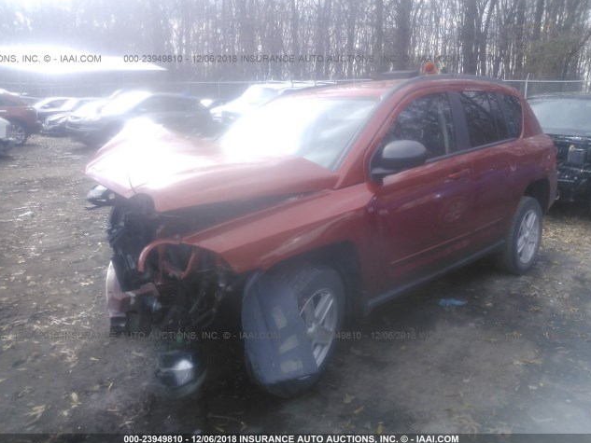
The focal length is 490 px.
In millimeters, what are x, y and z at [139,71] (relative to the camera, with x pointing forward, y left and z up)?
(30128, 9537, 9197)

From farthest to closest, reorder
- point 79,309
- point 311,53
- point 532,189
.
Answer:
point 311,53
point 532,189
point 79,309

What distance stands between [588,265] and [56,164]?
1156 cm

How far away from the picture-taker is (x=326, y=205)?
9.63 ft

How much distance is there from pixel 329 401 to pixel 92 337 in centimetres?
192

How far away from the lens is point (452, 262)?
13.1ft

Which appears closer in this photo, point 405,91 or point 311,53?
point 405,91

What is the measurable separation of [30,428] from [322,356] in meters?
1.72

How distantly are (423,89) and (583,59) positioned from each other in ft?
69.0

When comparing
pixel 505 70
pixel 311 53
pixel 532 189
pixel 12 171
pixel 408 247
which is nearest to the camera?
pixel 408 247

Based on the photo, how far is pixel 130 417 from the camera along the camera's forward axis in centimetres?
284

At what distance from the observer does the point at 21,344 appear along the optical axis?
3.62 meters

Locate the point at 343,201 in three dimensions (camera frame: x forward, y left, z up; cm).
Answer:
(301, -29, 12)

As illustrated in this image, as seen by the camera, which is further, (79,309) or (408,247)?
(79,309)

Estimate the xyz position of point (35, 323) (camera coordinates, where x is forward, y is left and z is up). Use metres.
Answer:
(3.93, 2.07, -0.81)

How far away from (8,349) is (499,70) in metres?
23.7

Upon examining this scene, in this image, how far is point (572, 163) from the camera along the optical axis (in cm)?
630

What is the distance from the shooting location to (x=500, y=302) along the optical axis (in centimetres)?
426

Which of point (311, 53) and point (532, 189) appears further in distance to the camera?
point (311, 53)

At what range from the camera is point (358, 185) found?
314cm

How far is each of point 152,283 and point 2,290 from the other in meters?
2.78

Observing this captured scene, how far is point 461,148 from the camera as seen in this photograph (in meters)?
3.92

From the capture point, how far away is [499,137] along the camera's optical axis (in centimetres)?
439
